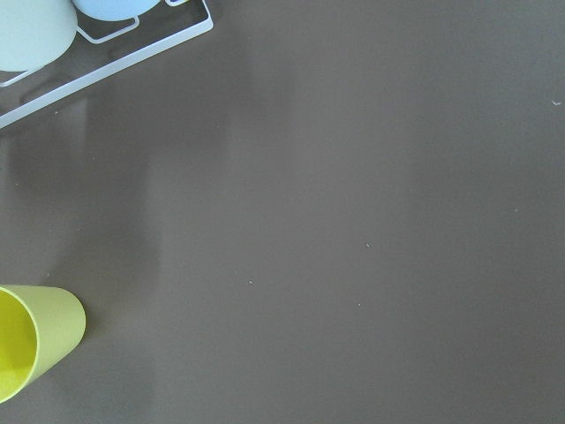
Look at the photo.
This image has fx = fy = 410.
the point at x=79, y=132 depth: 13.7 inches
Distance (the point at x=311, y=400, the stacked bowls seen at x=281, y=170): Not in the image
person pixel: Not found
estimated depth of the yellow cup: 12.9 inches
